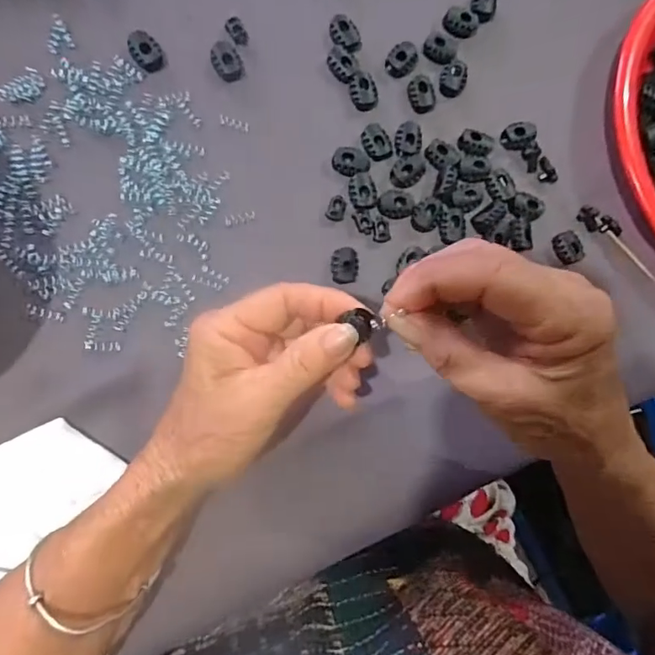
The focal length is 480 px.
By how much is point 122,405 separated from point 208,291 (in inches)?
3.21

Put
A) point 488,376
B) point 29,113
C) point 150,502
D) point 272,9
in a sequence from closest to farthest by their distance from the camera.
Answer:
1. point 488,376
2. point 150,502
3. point 29,113
4. point 272,9

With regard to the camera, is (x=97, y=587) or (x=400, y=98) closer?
(x=97, y=587)

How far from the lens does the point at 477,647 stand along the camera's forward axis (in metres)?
0.242

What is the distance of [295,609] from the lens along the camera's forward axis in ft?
0.947

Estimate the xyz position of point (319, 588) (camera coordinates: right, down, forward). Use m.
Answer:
(-0.005, 0.164, 0.301)

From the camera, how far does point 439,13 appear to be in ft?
1.061

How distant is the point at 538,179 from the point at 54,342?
324mm

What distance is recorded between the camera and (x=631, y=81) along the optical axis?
31.5cm

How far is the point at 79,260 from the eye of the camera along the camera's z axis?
0.905ft

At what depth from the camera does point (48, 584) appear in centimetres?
21.6

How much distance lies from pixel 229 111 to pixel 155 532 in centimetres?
24.5

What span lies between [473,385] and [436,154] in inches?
7.05

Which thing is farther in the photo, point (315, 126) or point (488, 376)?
point (315, 126)

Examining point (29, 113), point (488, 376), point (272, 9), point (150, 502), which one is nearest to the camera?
point (488, 376)

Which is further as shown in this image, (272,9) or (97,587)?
(272,9)

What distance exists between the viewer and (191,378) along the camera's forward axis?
0.222 metres

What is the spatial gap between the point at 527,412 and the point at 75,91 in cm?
30.1

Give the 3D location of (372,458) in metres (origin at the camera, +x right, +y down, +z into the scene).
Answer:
(0.028, 0.082, 0.300)

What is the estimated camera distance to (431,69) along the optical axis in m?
0.315

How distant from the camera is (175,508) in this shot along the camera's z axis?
23.2 centimetres

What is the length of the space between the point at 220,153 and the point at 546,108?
23.0 cm

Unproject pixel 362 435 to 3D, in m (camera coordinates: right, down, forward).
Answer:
(0.022, 0.068, 0.301)
